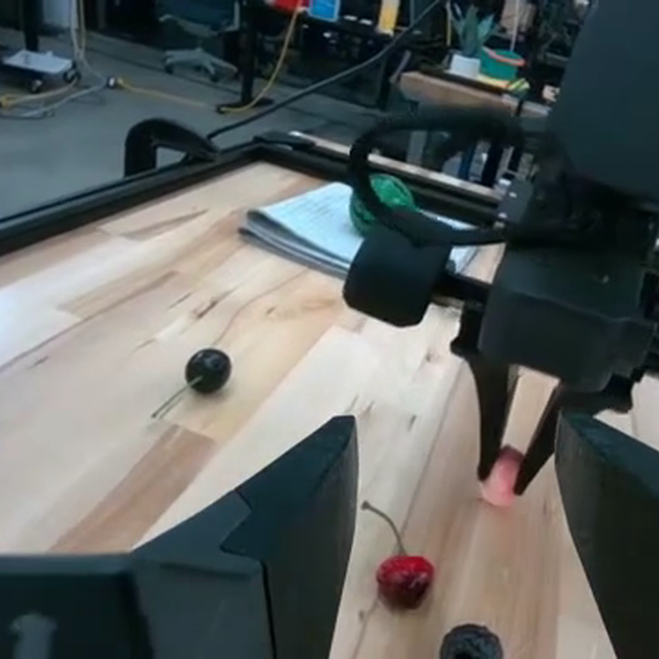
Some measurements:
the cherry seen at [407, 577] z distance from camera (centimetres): 24.0
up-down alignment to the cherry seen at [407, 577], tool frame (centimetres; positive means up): -11.9
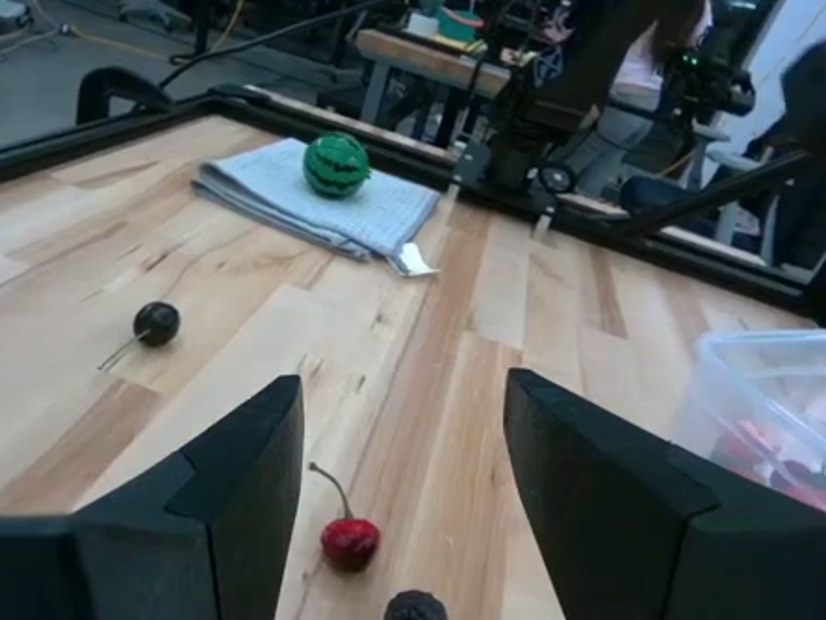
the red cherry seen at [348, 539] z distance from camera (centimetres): 24.1
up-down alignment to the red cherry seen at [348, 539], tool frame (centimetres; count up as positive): -11.9
